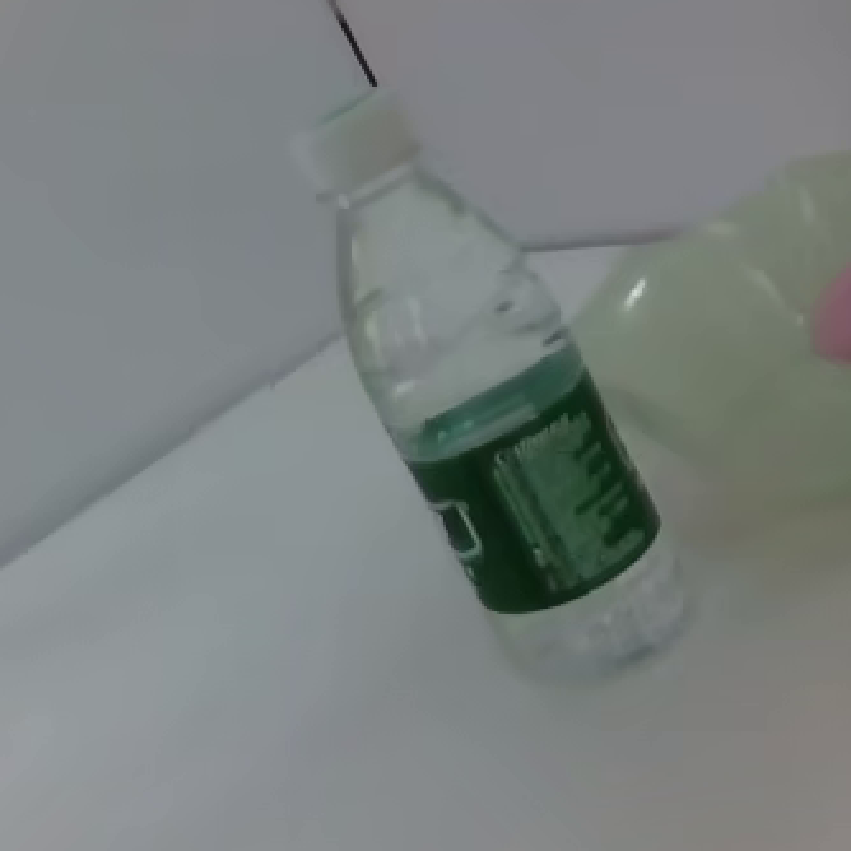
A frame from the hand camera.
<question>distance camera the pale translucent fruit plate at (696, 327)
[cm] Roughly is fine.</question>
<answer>Approximately 58 cm.</answer>
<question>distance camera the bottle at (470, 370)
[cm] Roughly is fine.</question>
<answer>Approximately 42 cm.</answer>
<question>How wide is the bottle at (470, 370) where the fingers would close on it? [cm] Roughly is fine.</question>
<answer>I'd say 6 cm.</answer>
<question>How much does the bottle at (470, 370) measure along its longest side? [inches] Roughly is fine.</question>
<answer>Around 7 in, longest side.</answer>
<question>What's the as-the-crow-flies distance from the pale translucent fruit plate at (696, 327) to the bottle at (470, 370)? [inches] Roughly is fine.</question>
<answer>Around 8 in, point to point.</answer>
